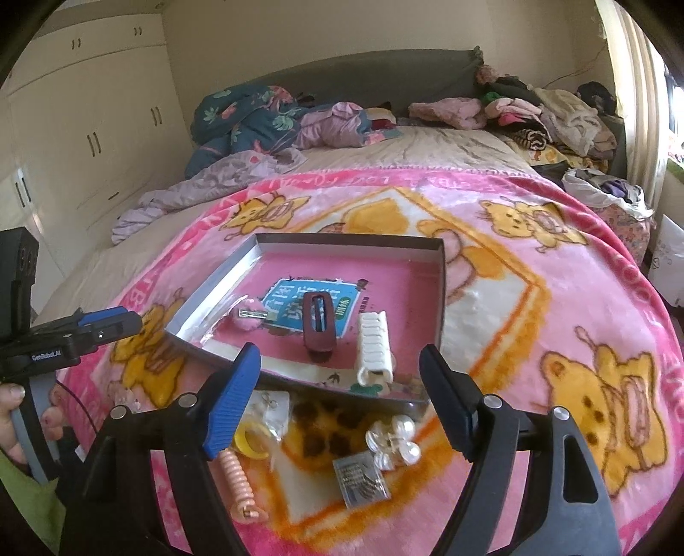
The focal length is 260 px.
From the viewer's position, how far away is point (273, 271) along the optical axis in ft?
1.286

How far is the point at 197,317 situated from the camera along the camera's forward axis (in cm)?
31.9

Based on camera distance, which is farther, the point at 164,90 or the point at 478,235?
the point at 164,90

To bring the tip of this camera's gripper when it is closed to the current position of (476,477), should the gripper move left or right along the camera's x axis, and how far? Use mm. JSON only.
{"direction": "right", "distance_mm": 32}

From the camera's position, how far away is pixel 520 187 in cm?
50.9

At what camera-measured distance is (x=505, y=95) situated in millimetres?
1045

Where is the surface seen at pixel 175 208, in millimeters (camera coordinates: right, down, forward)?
(-674, -298, 898)

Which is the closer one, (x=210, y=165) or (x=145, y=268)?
(x=145, y=268)

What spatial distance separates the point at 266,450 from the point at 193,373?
13.5cm

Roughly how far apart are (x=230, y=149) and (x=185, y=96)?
1.908m

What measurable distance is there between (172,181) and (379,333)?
9.480 ft

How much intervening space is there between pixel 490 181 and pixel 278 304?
1.938ft

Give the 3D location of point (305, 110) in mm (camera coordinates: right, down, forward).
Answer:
(-180, -910, 1178)

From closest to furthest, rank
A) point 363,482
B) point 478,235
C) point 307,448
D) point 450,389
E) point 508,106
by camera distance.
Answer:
point 450,389
point 363,482
point 307,448
point 478,235
point 508,106

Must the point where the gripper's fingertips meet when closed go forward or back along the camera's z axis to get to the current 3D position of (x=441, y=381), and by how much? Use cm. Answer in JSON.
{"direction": "back", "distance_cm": 4.0}

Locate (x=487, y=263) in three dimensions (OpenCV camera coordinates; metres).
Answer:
(0.208, -0.025, 0.326)

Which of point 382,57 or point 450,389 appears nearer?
point 450,389

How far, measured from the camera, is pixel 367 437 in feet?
0.555

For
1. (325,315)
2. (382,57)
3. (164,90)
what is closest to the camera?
(325,315)

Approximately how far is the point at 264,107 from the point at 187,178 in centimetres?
55.7

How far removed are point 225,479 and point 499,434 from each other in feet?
0.752

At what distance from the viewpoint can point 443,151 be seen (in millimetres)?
866

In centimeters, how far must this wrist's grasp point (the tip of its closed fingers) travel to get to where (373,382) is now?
8.2

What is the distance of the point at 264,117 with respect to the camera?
111.7cm

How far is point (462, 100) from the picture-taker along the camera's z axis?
123.3 cm

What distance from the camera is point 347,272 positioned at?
1.176 ft

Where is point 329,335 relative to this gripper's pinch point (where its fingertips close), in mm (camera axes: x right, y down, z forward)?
(-11, 16, 120)
